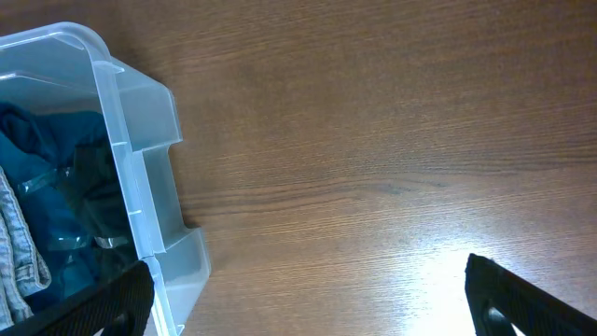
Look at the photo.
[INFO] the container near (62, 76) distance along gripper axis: 20.3 centimeters
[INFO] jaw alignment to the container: 20.9 centimeters to the left, 3.4 centimeters up
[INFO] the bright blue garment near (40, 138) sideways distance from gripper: 19.1 centimeters to the left
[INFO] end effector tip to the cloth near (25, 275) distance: 26.2 centimeters
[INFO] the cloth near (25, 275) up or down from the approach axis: down
